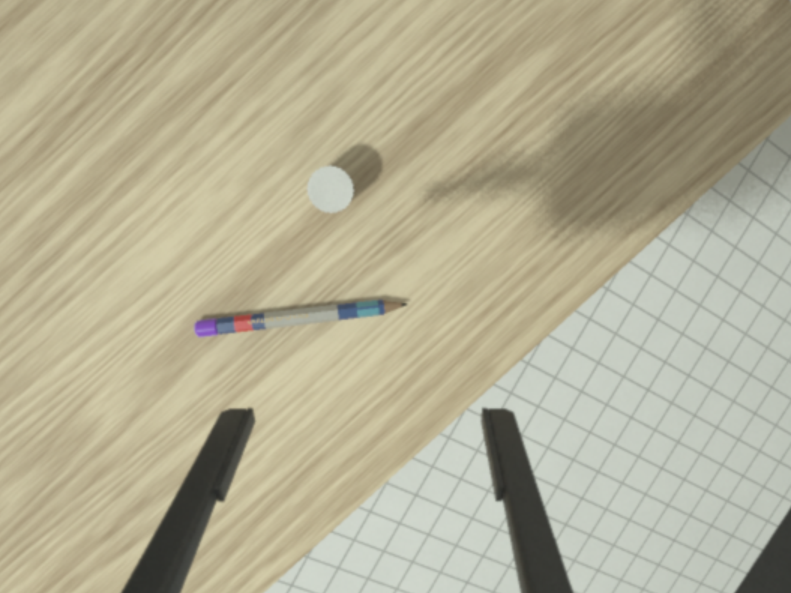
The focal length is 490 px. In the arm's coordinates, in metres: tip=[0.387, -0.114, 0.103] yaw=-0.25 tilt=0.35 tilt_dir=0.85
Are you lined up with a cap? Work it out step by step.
Cap: pixel (330, 189)
Spot straight below the gripper: (345, 307)
Error right in the picture ≈ -0.005 m
Error up in the picture ≈ 0.057 m
Picture right, in the arm's axes = (cos(yaw), sin(yaw)) = (cos(-0.25), sin(-0.25)) = (0.969, -0.247)
Picture up, in the arm's axes = (-sin(yaw), cos(yaw)) = (0.247, 0.969)
Move = error right × picture right + error up × picture up = -0.005 × (0.969, -0.247) + 0.057 × (0.247, 0.969) = (0.009, 0.056) m
Goal = tip + move = (0.387, -0.114) + (0.009, 0.056) = (0.396, -0.058) m
Length of the move = √(0.009² + 0.056²) = 0.057 m
Lined up (within 0.02 m)? 0.057 ≥ 0.02, so no
